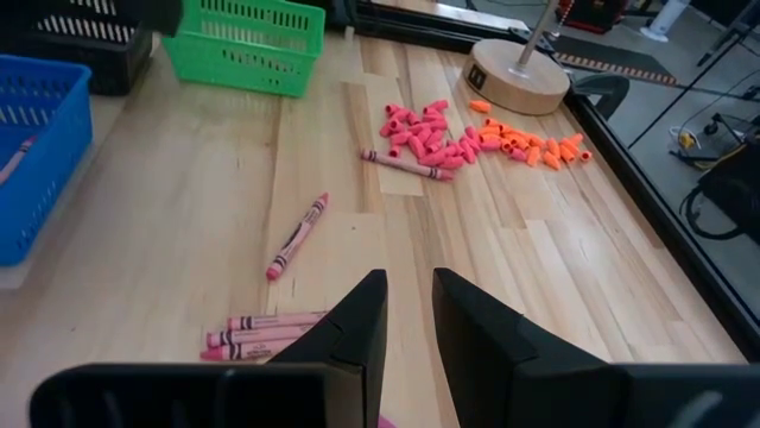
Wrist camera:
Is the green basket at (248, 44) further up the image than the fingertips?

yes

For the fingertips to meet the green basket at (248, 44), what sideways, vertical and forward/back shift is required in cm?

left: 13.3 centimeters / up: 8.0 centimeters / forward: 29.7 centimeters

